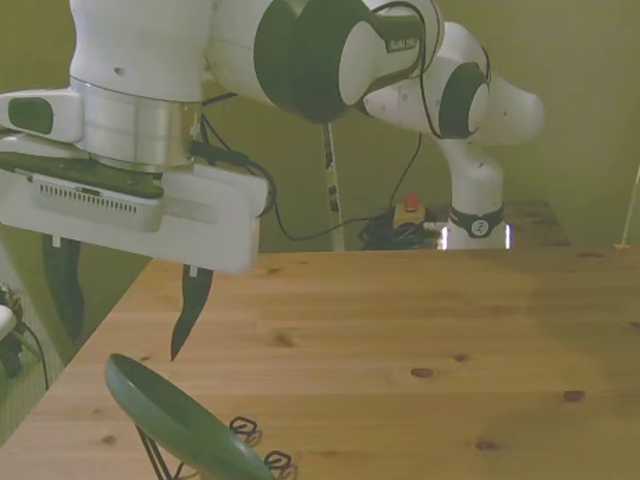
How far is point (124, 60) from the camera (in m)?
0.352
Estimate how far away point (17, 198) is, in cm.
41.1
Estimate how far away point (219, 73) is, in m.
0.424
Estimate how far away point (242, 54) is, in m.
0.397
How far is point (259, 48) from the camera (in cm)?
38.7
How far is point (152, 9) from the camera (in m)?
0.342
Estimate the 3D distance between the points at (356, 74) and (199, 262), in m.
0.192
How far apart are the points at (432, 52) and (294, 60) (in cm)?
35.6
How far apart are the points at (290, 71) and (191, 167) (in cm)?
10.4
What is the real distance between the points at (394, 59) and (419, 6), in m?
0.178
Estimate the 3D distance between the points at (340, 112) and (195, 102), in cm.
10.7
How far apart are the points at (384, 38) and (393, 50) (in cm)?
2.7
